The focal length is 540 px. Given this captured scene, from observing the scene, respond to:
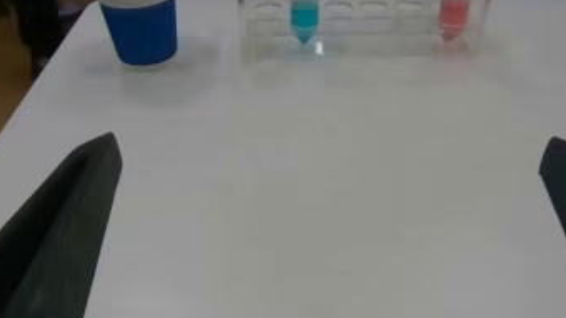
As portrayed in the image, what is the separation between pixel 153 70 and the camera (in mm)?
530

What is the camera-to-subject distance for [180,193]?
1.285ft

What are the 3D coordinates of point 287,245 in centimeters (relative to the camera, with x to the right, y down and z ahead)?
(0.3, 5.7, 35.1)

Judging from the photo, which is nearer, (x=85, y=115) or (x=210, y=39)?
(x=85, y=115)

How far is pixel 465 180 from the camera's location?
397mm

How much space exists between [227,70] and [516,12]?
35.0 cm

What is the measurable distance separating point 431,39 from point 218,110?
0.250m

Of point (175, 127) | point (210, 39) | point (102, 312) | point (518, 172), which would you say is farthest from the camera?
point (210, 39)

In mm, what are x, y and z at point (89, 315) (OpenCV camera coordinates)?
(-113, 91, 311)

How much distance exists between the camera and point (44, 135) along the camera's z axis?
1.475ft

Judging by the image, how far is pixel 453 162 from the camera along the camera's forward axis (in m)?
0.415

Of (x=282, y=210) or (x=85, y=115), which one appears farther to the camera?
(x=85, y=115)

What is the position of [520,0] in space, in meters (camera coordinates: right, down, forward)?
(0.286, -0.190, 0.648)

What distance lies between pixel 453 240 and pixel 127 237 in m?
0.216

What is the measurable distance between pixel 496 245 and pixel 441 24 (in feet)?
0.848

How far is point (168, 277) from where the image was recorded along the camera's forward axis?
332 mm

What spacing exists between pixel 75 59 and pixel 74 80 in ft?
0.142

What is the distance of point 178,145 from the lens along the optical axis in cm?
43.5

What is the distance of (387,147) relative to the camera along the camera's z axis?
42.9cm

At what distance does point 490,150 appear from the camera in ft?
1.396

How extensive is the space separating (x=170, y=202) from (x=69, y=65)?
23.7 centimetres

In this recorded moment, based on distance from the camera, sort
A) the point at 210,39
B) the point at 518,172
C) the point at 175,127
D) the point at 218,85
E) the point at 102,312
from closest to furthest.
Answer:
1. the point at 102,312
2. the point at 518,172
3. the point at 175,127
4. the point at 218,85
5. the point at 210,39

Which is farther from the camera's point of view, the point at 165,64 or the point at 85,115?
the point at 165,64
